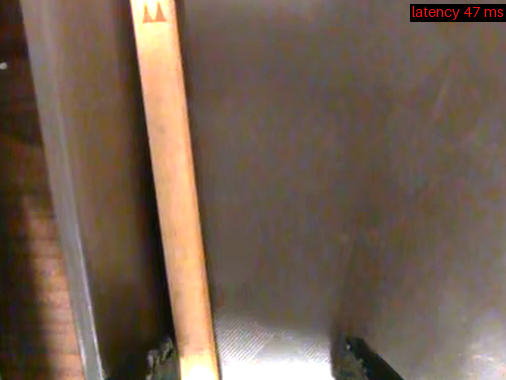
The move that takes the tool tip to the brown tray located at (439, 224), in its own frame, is 4 centimeters right, 3 centimeters up and 1 centimeter forward.
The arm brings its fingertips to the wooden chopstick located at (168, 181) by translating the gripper 2 centimeters left, 3 centimeters up and 1 centimeter forward.
